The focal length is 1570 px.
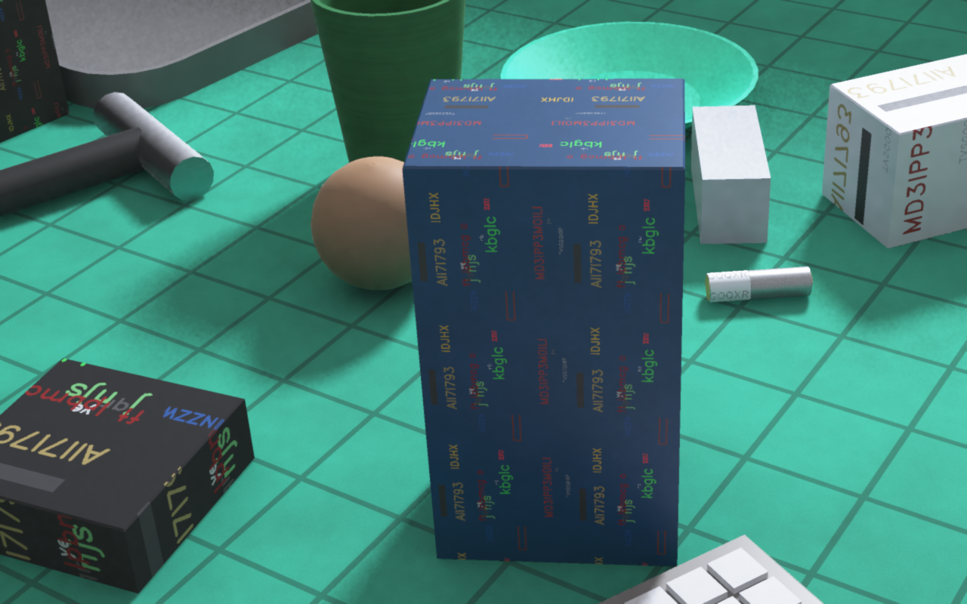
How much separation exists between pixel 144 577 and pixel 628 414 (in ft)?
0.66

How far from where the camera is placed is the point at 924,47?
1.01 metres

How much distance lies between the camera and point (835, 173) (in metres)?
0.84

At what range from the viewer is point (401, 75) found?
2.721 feet

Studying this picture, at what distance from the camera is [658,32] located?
1005 millimetres

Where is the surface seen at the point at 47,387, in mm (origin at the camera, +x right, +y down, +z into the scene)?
(-189, 37, 681)

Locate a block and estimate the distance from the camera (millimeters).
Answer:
(730, 175), 801 millimeters

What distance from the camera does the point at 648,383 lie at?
56.8cm

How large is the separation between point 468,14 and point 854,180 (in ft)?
1.21

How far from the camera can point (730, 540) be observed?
60.8 cm

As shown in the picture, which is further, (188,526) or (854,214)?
(854,214)

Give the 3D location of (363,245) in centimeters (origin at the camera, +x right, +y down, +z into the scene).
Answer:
(-5.8, -2.7, 75.7)

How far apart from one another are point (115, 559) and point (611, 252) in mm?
231

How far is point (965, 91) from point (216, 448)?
424mm

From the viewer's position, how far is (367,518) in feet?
2.13

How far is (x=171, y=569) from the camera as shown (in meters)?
0.63

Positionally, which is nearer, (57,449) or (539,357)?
(539,357)

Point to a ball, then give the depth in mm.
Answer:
[364,224], 754 mm

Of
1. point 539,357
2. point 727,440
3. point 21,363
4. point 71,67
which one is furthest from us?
point 71,67
